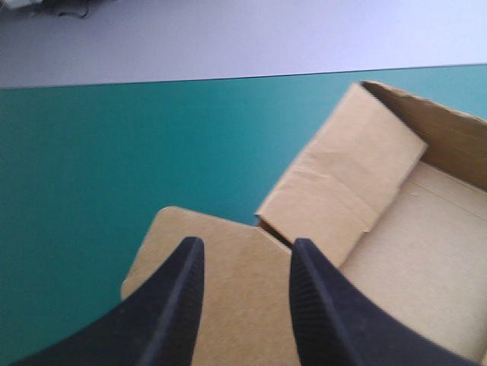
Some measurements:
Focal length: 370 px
Distance between end-effector fingertips and the box at x=421, y=179? Reply in plain English. Answer: My estimate: 37.6 centimeters.
